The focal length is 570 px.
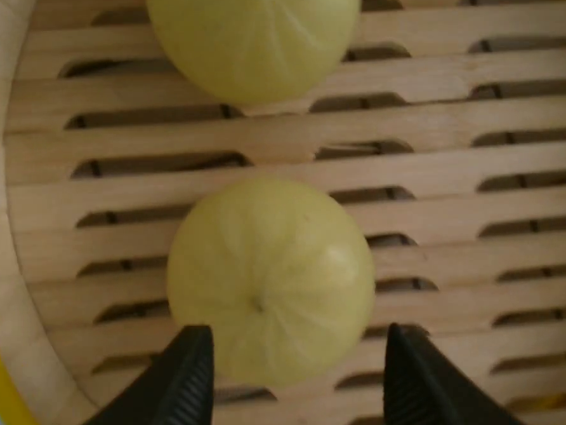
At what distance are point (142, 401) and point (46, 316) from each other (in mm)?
82

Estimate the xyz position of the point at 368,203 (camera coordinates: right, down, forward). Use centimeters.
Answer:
(2.5, -0.3, 16.7)

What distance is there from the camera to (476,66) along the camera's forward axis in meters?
0.169

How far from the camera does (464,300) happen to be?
0.562 ft

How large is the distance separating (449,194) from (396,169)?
0.057 feet

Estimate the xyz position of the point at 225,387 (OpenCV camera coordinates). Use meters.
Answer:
(-0.016, 0.050, 0.163)

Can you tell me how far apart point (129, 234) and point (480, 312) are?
105 millimetres

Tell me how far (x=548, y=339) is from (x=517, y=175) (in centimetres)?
5.1

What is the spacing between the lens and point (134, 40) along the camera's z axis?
15.8cm

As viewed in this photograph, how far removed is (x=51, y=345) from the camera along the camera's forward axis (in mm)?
156

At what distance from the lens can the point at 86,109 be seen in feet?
0.515

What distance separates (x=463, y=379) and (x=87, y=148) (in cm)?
11.4

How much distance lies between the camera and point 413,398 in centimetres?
9.3

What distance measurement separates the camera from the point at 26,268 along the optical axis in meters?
0.155

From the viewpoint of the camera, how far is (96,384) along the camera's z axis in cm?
15.8

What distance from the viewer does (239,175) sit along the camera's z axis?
16.2cm

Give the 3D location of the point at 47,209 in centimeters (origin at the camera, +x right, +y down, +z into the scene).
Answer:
(-6.4, -0.1, 15.5)

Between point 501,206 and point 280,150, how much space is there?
0.068 m
